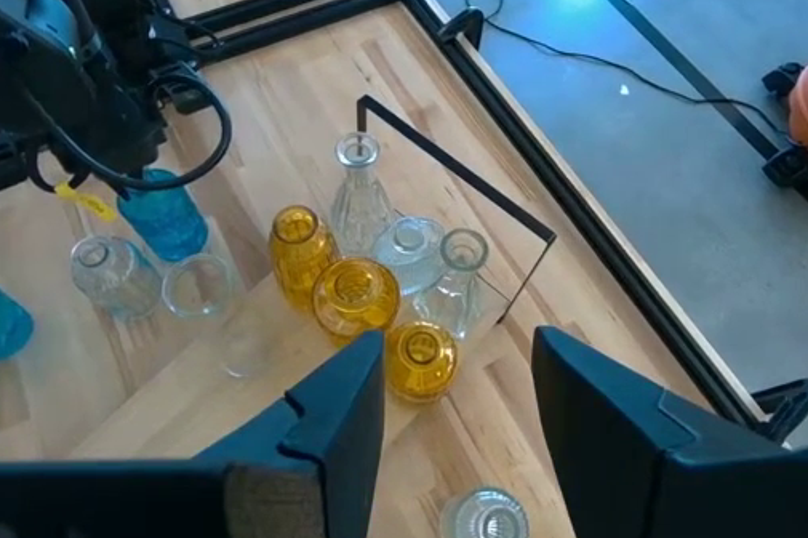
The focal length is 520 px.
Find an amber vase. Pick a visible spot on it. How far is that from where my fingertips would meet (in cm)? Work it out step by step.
Where the fingertips would meet: pixel (462, 349), depth ≈ 10.9 cm
Amber vase: pixel (303, 250), depth ≈ 41.8 cm
Ahead = object depth - fingertip depth = 41.8 - 10.9 = 30.9 cm
Right of the fingertips ≈ -9.8 cm
Down from the fingertips ≈ -2.7 cm
Straight-line distance = √(ahead² + right² + down²) = √(30.9² + (-9.8)² + (-2.7)²) = 32.5 cm
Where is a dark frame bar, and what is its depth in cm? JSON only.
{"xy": [268, 29], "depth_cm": 70.4}
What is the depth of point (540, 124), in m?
1.78
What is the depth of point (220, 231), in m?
0.58
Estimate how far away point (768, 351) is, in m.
1.46
